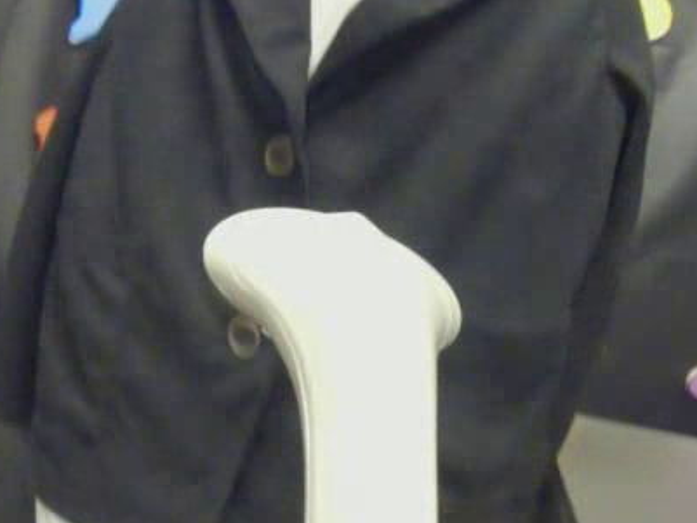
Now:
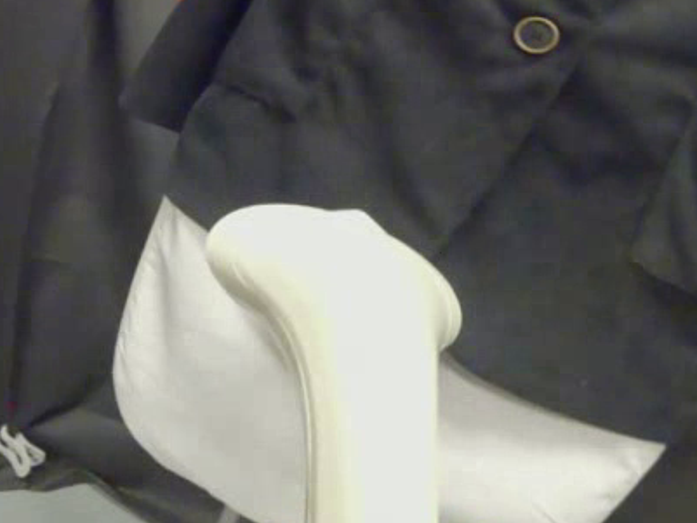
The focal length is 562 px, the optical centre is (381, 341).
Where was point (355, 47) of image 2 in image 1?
[118, 369]
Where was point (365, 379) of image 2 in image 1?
moved
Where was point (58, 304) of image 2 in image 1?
[8, 509]
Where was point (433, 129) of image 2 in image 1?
[194, 437]
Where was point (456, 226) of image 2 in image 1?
[234, 514]
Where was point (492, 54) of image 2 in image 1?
[221, 359]
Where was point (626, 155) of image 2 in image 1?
hidden
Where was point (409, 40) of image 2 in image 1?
[155, 357]
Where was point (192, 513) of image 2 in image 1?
out of view
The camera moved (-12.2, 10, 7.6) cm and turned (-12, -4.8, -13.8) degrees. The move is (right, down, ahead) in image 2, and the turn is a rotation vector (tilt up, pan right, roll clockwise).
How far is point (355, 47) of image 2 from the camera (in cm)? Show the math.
In image 1: (118, 369)
Lens distortion: too large to triangulate
Depth ≈ 27.4 cm
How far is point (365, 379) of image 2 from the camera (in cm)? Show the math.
In image 1: it moved, so can't triangulate
Depth ≈ 13.8 cm
